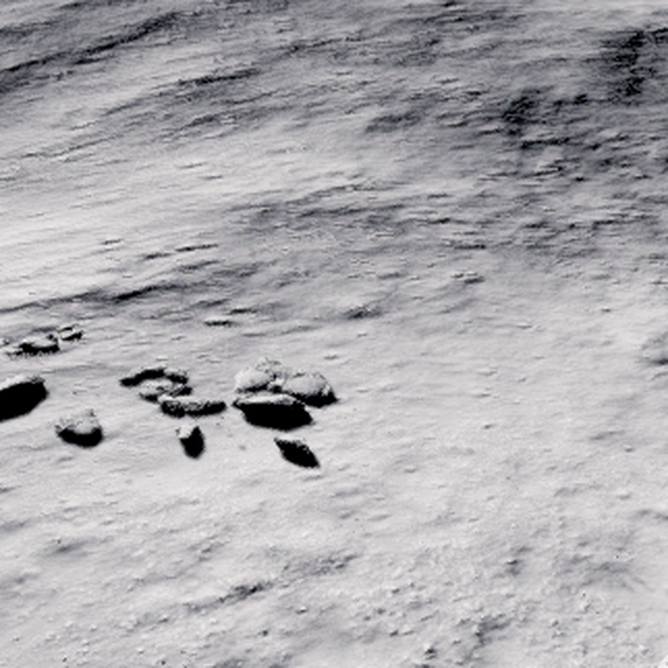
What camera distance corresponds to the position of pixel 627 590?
30.4ft

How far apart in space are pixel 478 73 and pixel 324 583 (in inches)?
1699

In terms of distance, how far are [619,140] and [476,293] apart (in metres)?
20.9

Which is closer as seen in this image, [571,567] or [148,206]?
[571,567]

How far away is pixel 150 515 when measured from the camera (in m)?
10.7

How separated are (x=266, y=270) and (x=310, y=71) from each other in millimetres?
32144

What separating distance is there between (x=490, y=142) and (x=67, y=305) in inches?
966

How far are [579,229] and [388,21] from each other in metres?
40.1

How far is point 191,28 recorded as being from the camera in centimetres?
6358

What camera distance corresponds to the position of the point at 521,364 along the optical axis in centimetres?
1652

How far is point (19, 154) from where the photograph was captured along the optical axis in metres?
42.3

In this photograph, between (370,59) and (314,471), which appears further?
(370,59)

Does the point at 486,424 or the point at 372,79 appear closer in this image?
the point at 486,424

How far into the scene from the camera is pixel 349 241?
24.0 meters

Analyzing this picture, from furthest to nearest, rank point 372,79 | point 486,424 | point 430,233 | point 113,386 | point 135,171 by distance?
1. point 372,79
2. point 135,171
3. point 430,233
4. point 113,386
5. point 486,424

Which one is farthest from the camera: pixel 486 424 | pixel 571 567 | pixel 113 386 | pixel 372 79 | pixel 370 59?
pixel 370 59

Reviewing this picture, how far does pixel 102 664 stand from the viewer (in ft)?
26.3

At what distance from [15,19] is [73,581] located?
8135 cm

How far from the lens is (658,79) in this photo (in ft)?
141

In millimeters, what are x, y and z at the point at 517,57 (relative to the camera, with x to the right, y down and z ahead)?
(13099, -19748, 48018)

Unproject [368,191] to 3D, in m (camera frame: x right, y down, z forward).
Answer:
(1.47, -6.11, 28.81)

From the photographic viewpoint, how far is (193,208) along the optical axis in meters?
28.0

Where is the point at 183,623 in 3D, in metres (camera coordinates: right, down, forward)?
(-1.98, 3.80, 8.60)
